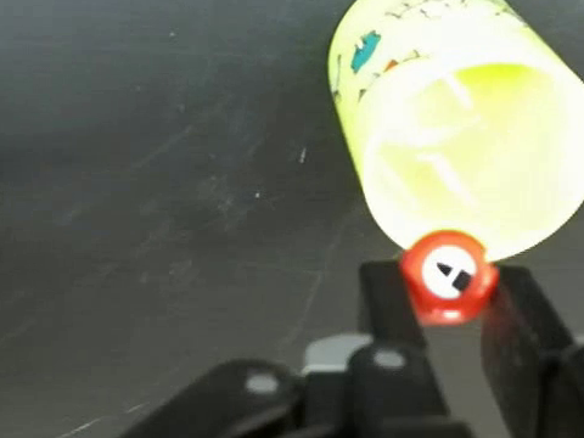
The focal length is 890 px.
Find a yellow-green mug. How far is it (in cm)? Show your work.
Position in the image: (483, 139)
Edges: (349, 9), (551, 231)
Apparent span = sqrt((551 - 349)^2 + (231 - 9)^2) = 300 px
Physical span: about 12.2 cm
Distance from the camera = focal length * physical span / apparent span = 890 * 12.2 / 300 = 36.2 cm
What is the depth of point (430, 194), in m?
0.372
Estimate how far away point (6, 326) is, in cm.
45.4
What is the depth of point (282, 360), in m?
0.488
